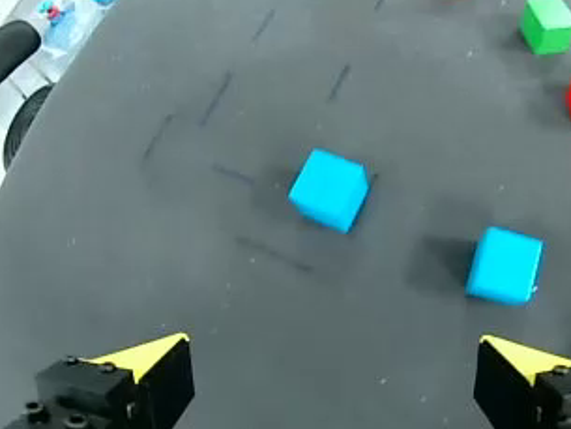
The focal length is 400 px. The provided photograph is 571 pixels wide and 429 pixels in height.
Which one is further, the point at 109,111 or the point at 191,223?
the point at 109,111

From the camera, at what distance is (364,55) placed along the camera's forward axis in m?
0.258

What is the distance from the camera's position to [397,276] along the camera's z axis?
0.208 m

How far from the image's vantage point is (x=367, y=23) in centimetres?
26.6

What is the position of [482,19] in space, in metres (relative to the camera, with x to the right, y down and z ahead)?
(0.144, -0.146, 0.241)

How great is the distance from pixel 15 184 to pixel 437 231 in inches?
14.93

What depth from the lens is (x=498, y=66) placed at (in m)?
0.227

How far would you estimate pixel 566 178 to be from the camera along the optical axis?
193 millimetres

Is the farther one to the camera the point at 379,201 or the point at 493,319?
the point at 379,201

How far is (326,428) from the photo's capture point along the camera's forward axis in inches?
7.63

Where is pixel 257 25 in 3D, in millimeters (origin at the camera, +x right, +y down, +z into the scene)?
(-26, -153, 296)

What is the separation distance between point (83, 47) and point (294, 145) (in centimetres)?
28.9

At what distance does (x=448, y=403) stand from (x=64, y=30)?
1.380m

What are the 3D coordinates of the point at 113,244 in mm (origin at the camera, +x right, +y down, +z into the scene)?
(-127, 23, 269)

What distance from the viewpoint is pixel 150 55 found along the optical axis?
322 mm

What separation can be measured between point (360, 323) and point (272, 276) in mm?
58

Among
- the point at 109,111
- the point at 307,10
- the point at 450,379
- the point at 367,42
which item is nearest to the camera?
the point at 450,379

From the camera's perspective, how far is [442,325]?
19.3 cm

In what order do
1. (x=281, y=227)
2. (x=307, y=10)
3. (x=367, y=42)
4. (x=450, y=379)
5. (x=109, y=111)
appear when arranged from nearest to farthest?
(x=450, y=379)
(x=281, y=227)
(x=367, y=42)
(x=307, y=10)
(x=109, y=111)

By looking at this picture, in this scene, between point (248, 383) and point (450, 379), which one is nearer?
point (450, 379)

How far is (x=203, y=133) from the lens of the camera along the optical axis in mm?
275

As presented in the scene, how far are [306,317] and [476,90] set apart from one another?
179mm

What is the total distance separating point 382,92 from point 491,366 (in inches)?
7.85
